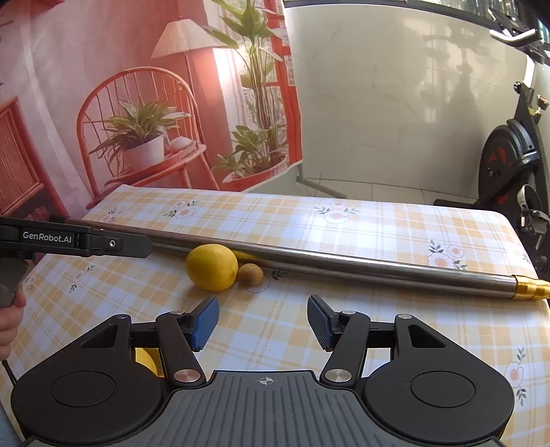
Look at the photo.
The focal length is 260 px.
(1) If each were laid down on its own shelf, which would need the longer shelf, the small brown kiwi-like fruit located at column 251, row 275 or the lemon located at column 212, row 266?
[A] the small brown kiwi-like fruit [B] the lemon
Solution: B
(2) Which would take fewer copies to span the length of a table: the lemon or the small brown kiwi-like fruit located at column 251, row 275?
[A] the lemon [B] the small brown kiwi-like fruit
Solution: A
